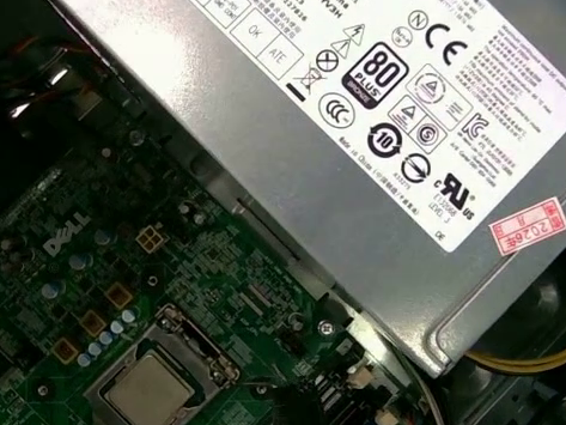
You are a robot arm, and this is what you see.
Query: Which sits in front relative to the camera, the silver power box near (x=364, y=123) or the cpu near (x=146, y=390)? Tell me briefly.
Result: Going with the silver power box.
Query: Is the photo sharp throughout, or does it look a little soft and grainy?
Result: A little soft and grainy
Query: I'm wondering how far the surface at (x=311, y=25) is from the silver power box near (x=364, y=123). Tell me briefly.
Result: Around 22 mm, point to point.
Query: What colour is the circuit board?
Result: The circuit board is green.
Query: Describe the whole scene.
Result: The photo looks into an open computer, with a circuit board carrying a processor in its socket at the lower left. A metal power supply covered with a printed label of certification marks fills much of the upper right. Some cables are visible near the edges.
